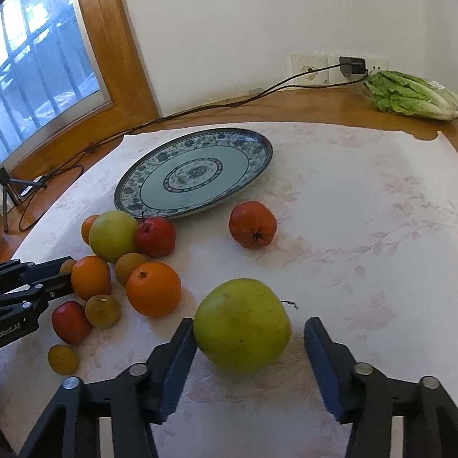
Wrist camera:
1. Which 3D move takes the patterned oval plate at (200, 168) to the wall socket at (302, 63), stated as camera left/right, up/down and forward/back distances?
right by 17.0 centimeters, then up by 35.3 centimeters, then forward by 16.3 centimeters
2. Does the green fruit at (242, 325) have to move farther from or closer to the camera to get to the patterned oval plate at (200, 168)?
farther
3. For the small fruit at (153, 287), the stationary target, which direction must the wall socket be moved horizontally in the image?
left
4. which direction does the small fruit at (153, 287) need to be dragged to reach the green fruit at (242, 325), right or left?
right
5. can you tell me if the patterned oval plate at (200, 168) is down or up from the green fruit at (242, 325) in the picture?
up
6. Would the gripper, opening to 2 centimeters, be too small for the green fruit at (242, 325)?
yes
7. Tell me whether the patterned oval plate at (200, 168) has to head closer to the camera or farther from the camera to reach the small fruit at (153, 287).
closer
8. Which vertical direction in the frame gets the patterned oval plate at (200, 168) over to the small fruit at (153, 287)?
down
